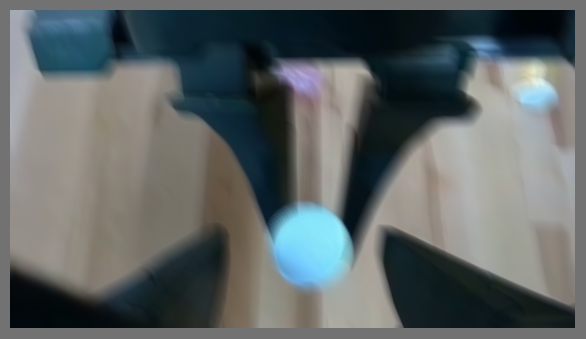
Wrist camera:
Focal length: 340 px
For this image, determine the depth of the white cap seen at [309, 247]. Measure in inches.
4.3 inches.

